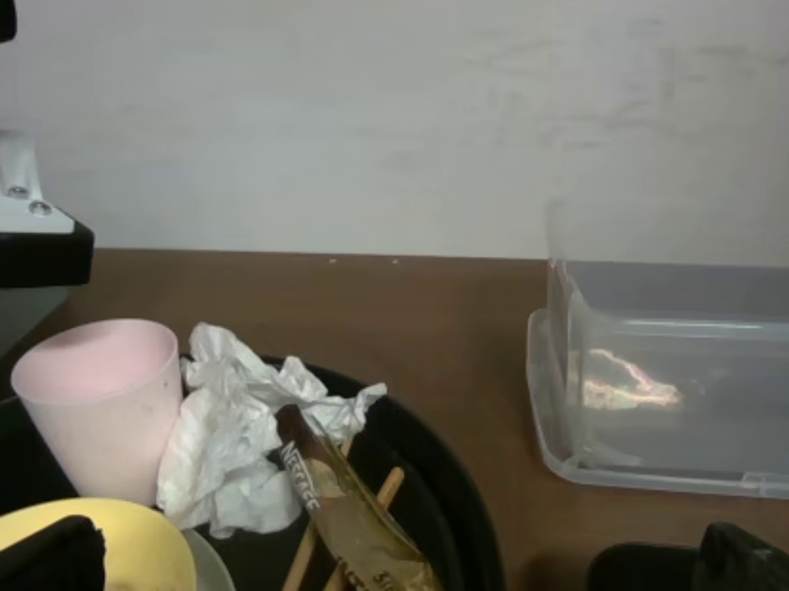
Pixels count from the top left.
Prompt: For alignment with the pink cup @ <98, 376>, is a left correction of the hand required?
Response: Yes

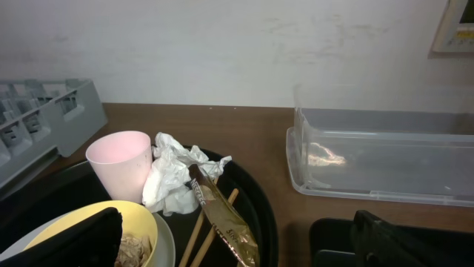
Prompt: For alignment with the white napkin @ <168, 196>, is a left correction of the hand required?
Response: Yes

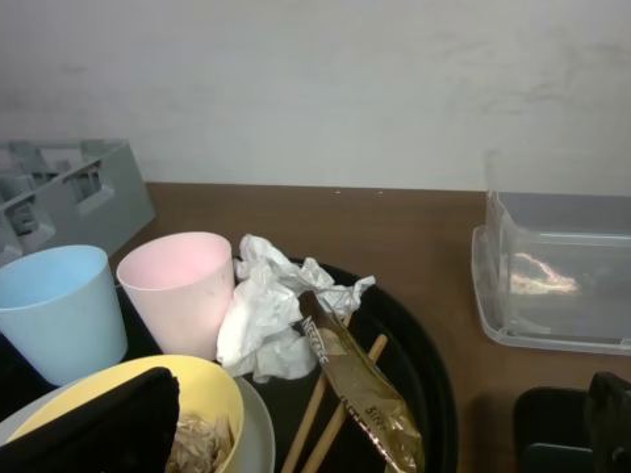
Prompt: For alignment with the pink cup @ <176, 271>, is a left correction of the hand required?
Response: Yes

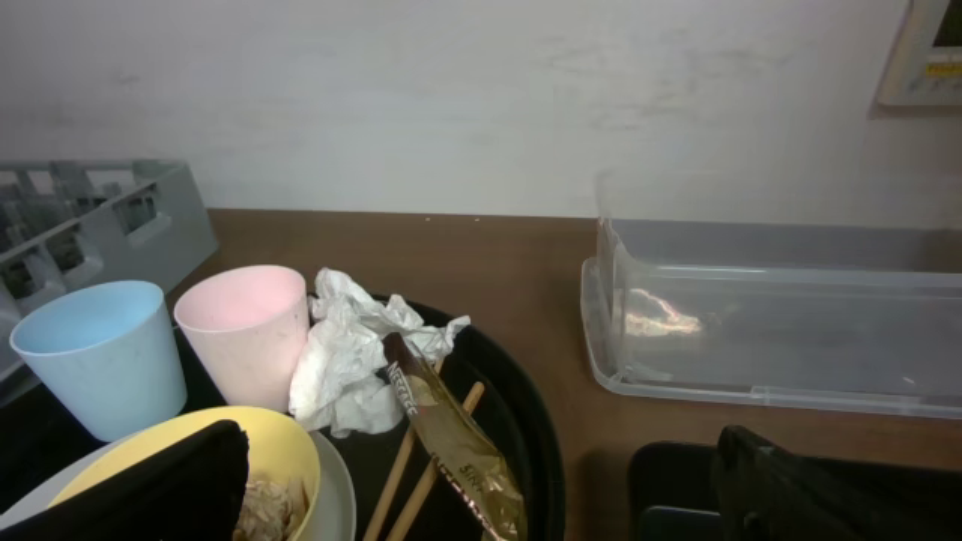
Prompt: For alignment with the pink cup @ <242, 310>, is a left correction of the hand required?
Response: Yes

